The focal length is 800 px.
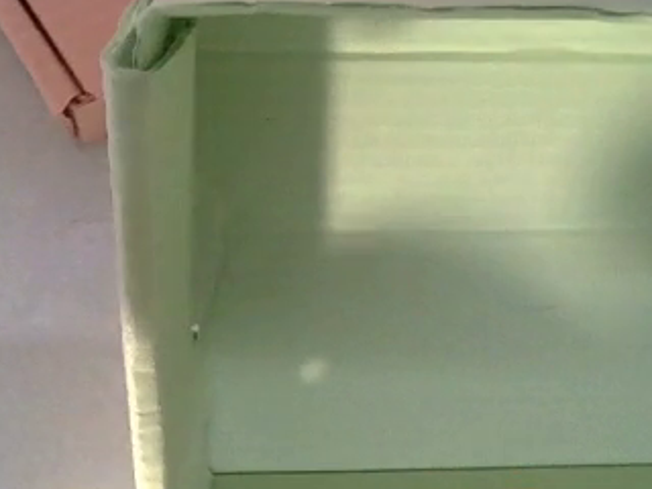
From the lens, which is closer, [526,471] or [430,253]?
[430,253]

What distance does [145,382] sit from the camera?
10.6 centimetres

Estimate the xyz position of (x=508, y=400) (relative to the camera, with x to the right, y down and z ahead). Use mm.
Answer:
(36, 31, 160)

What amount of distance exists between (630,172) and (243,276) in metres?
0.071

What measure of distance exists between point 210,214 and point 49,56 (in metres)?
0.063

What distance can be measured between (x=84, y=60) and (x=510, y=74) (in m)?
0.090

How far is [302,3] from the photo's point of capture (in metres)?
0.100

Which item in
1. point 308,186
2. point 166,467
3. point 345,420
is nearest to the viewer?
point 166,467

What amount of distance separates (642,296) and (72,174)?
0.459ft

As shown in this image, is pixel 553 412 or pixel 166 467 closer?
pixel 166 467

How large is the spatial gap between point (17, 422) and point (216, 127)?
0.113m

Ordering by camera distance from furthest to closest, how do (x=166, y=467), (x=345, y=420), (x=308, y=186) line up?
(x=345, y=420)
(x=308, y=186)
(x=166, y=467)

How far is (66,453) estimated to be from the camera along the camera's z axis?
0.203 meters

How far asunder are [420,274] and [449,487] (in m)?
0.048

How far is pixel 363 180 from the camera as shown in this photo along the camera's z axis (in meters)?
0.137

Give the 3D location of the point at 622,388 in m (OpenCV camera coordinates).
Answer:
(0.059, 0.029, 0.162)

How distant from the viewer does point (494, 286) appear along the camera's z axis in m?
0.149

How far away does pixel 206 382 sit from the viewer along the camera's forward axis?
0.478 ft

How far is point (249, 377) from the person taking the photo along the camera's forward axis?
0.150m

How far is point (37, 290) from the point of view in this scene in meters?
0.203

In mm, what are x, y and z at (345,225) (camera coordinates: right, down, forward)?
(3, -3, 140)

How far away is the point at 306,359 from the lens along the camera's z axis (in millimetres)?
150
